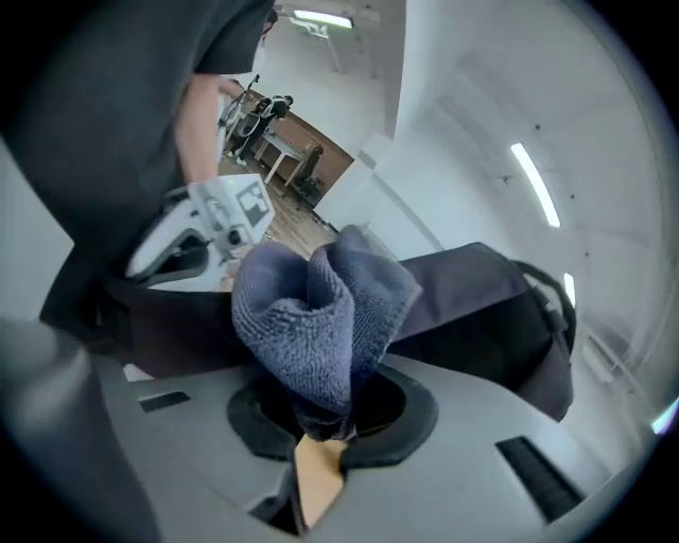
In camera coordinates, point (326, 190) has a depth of 3.25 meters.
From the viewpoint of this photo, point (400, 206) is 2.94 meters away.
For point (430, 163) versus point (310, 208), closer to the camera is point (430, 163).
